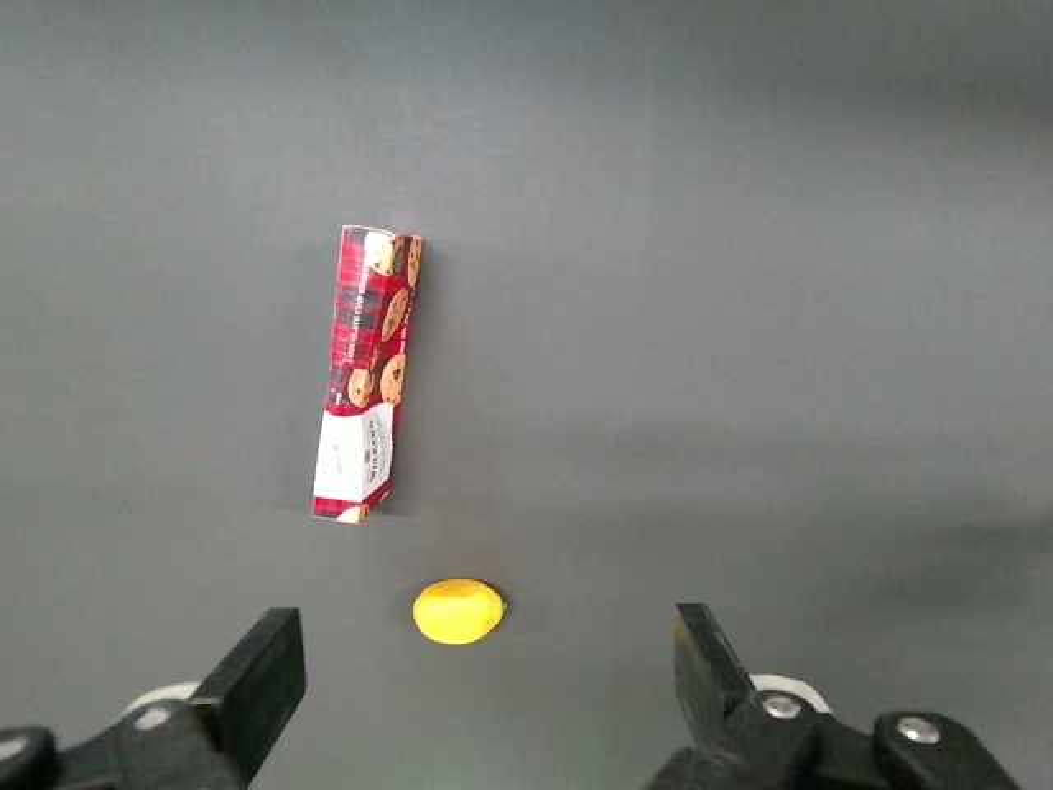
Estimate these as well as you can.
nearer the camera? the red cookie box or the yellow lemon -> Looking at the red cookie box and the yellow lemon, the camera sits closer to the red cookie box.
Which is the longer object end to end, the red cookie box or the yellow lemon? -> When sizing up the red cookie box and the yellow lemon, the larger one is the red cookie box.
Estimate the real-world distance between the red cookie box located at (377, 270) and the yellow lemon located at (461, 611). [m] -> The real-world distance between the red cookie box located at (377, 270) and the yellow lemon located at (461, 611) is approximately 0.306 metres.
